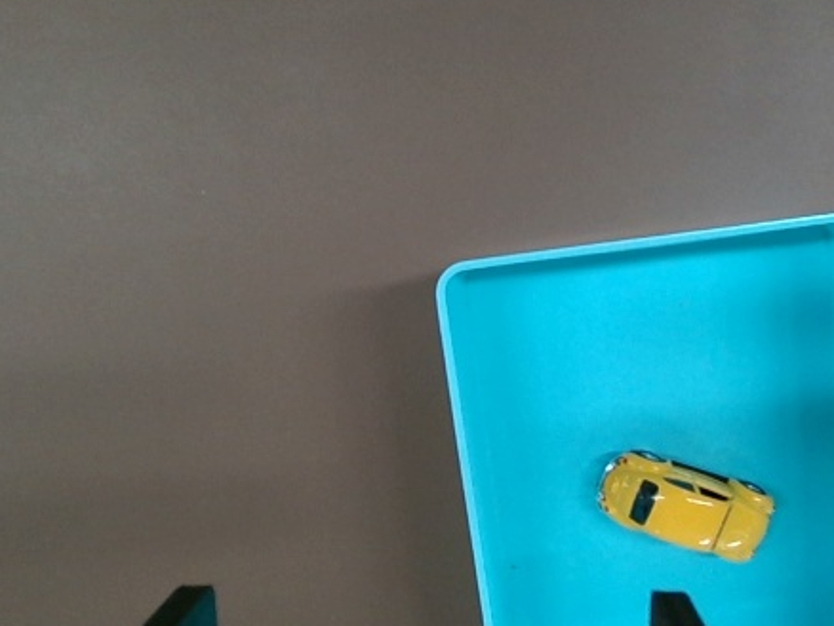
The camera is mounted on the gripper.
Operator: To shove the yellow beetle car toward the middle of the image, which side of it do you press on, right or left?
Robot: Right
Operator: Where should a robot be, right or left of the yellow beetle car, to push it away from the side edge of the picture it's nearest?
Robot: Right
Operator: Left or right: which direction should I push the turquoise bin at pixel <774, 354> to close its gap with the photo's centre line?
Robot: Left
